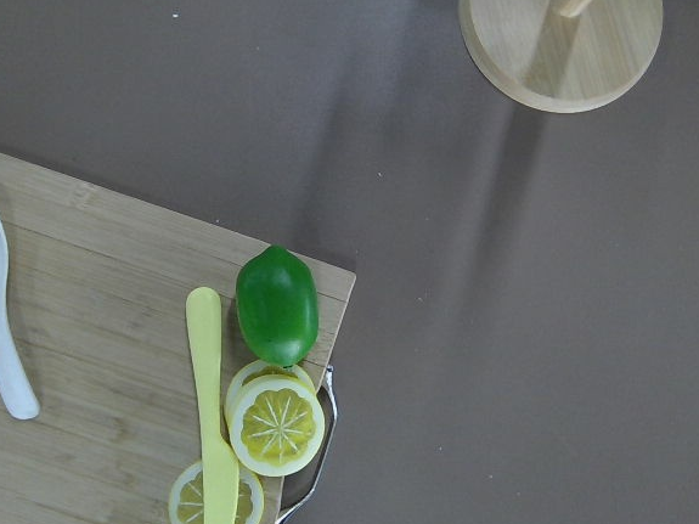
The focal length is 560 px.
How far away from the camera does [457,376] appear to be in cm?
38.7

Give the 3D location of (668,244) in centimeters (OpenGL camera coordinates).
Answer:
(22.8, 1.2, -40.8)

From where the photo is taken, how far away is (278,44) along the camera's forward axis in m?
0.40

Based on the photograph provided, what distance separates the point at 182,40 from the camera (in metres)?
0.39

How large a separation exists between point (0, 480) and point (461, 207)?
34.8cm

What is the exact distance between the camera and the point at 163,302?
14.19 inches

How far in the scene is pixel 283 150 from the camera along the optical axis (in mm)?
392

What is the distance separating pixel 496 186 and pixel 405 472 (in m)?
0.21

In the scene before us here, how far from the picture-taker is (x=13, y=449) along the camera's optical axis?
1.135 feet

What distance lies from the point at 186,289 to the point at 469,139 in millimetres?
222

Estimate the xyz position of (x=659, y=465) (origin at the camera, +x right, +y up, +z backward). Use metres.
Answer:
(0.215, -0.141, -0.393)

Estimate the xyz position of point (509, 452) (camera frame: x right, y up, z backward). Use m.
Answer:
(0.110, -0.131, -0.385)

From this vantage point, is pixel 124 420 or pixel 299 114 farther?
pixel 299 114

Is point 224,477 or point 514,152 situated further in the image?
point 514,152

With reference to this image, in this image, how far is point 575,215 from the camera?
40.4cm

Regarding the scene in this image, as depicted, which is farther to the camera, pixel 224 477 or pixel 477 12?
pixel 477 12

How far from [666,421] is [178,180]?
37.9 centimetres

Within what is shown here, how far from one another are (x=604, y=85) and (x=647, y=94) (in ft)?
0.12

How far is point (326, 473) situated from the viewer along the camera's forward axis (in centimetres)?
37.5

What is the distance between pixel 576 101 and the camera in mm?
403

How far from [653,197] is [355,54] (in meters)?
0.24
